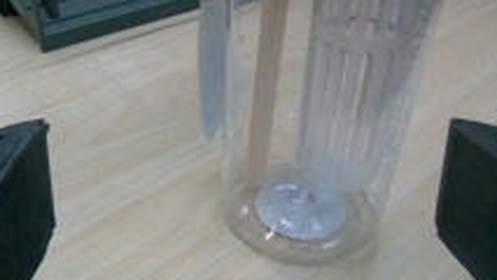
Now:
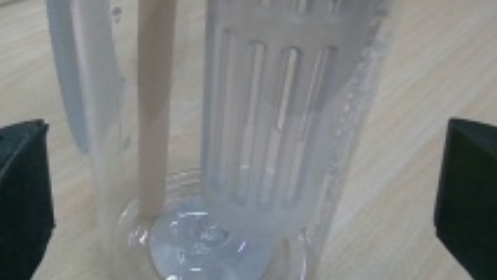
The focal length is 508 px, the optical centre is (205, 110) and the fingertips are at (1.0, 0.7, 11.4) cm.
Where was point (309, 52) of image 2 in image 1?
[376, 56]
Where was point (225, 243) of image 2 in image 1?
[311, 205]
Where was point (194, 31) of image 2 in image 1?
[293, 56]
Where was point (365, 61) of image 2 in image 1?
[410, 69]
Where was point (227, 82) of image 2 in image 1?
[326, 77]
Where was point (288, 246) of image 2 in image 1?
[357, 209]
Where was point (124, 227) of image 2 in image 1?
[237, 195]
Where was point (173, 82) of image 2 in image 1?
[278, 90]
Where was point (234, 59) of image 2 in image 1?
[328, 63]
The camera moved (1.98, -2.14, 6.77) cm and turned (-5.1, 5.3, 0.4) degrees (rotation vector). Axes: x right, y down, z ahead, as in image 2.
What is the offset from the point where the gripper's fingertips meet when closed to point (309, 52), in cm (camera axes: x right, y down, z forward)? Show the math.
Same point in image 1: (376, 56)
Lens distortion: small
With the camera's turn undone = (376, 56) rotated by (5.1, -5.3, -0.4) degrees = (326, 11)
Disparity in y = 11 - 52 = -41 px
Pixels from centre = 11 - 110 = -99 px
Depth = (focal length * move down - pixels from centre * move ahead) / disparity = (508 * (-2.14) - (-99) * 6.77) / (-41) = (-1087.12 - (-670.23)) / (-41) = -416.89 / (-41) = 10.2 cm
Right of the camera = (x - centre x) * depth / focal length = (309 - 205) * 10.2 / 508 = 2.1 cm
Down from the camera = (y - centre y) * depth / focal length = (52 - 110) * 10.2 / 508 = -1.2 cm
From the fingertips = (right, down, depth) - fingertips = (2.1, -1.2, 10.2) - (1.0, 0.7, 11.4) = (1.1, -1.9, -1.2) cm
Is that point where the fingertips would close? no
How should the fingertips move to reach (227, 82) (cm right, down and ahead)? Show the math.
Same point in image 1: (326, 77)
Lens distortion: small
With the camera's turn undone = (326, 77) rotated by (5.1, -5.3, -0.4) degrees = (278, 31)
Disparity in x = 278 - 227 = 51 px
Pixels from centre = 278 - 205 = 73 px
Depth = (focal length * move right - pixels from centre * move ahead) / disparity = (508 * 1.98 - 73 * 6.77) / 51 = (1005.84 - 494.21) / 51 = 511.63 / 51 = 10.0 cm
Right of the camera = (x - centre x) * depth / focal length = (227 - 205) * 10.0 / 508 = 0.4 cm
Down from the camera = (y - centre y) * depth / focal length = (82 - 110) * 10.0 / 508 = -0.6 cm
From the fingertips = (right, down, depth) - fingertips = (0.4, -0.6, 10.0) - (1.0, 0.7, 11.4) = (-0.6, -1.3, -1.4) cm
Is that point where the fingertips would close? maybe
